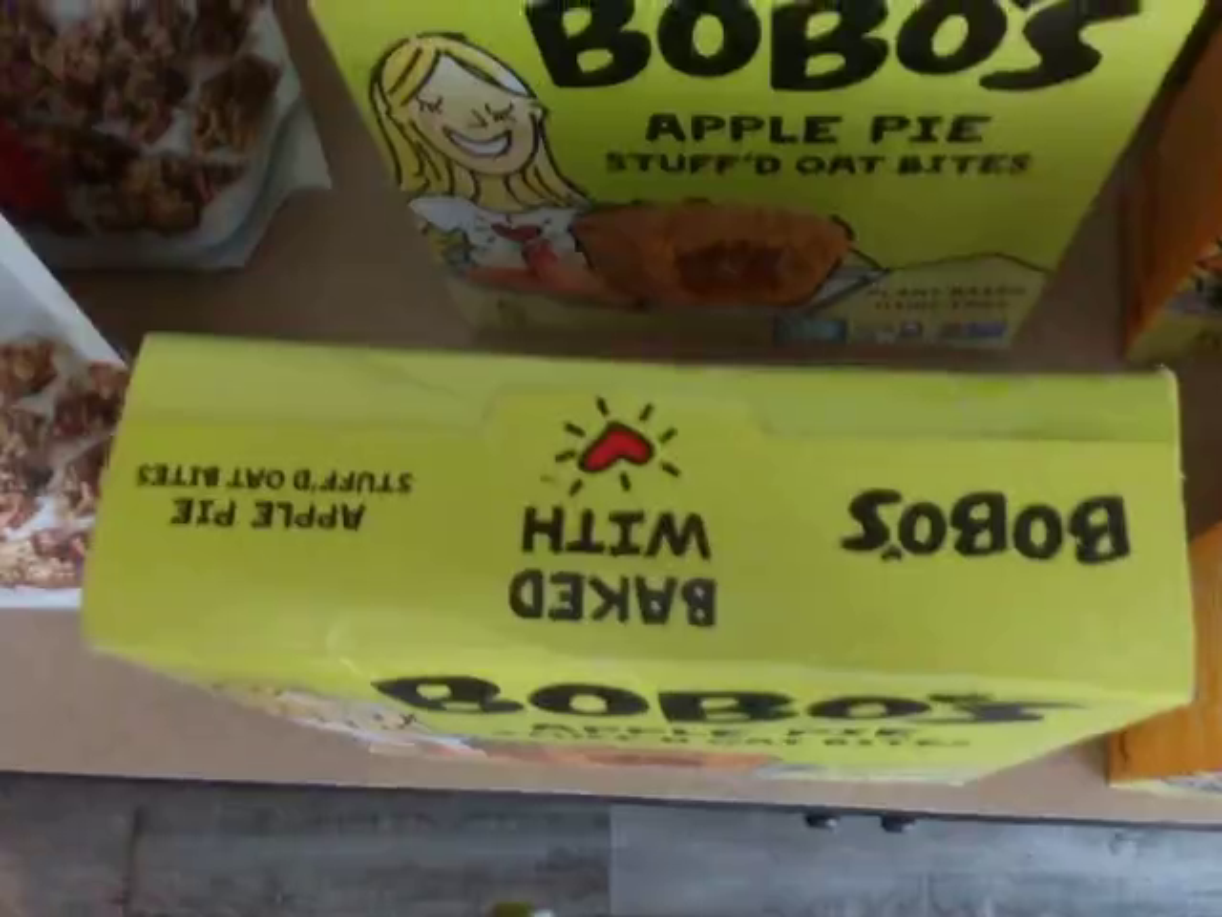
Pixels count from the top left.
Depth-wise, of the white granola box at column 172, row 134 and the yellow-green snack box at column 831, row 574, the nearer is the yellow-green snack box.
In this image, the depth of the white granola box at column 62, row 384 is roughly 9.5 inches.
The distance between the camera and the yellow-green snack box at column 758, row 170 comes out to 9.5 inches.
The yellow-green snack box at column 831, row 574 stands 6.0 inches high.
